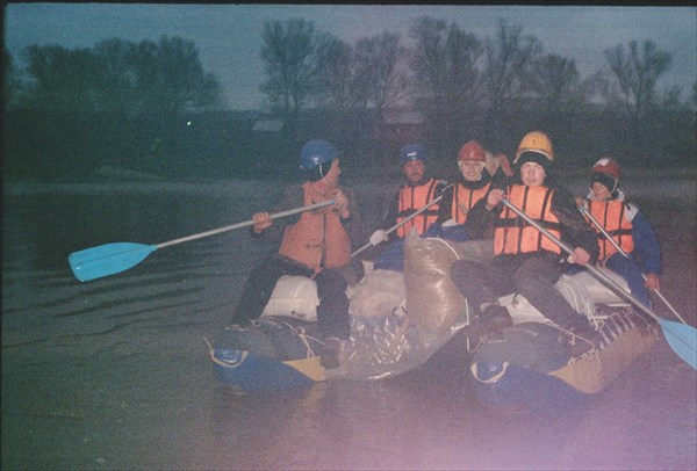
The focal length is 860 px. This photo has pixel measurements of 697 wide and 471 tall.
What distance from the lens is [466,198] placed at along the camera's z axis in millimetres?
7926

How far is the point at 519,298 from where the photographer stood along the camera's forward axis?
691 cm

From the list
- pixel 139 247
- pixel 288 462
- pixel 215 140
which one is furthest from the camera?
pixel 215 140

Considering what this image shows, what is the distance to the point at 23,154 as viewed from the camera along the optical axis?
122ft

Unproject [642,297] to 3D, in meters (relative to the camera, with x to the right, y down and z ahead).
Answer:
(2.57, 0.54, 7.47)

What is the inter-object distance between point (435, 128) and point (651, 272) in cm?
2565

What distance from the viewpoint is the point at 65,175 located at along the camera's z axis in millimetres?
36031

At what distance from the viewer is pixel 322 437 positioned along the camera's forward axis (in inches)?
238

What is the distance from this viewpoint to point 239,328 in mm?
7098

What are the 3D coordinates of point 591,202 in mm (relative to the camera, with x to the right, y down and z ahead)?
(2270, -309, 7992)

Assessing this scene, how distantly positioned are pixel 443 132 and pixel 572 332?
88.2 feet

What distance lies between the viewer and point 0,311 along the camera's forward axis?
9.95m

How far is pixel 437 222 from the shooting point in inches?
316

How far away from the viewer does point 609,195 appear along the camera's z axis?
7.93 m

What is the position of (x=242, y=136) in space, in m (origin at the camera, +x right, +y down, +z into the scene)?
(-4.48, -4.19, 36.12)

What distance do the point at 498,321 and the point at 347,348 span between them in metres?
1.50

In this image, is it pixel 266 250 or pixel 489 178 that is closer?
pixel 489 178

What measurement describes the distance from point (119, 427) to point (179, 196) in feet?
82.2

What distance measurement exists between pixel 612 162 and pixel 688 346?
6.29 ft

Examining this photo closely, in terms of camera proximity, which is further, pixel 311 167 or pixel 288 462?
pixel 311 167

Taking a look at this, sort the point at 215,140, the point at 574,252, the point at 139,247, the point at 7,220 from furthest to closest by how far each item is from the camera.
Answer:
the point at 215,140
the point at 7,220
the point at 139,247
the point at 574,252

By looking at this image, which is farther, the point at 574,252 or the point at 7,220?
the point at 7,220

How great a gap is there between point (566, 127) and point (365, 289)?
28164 millimetres
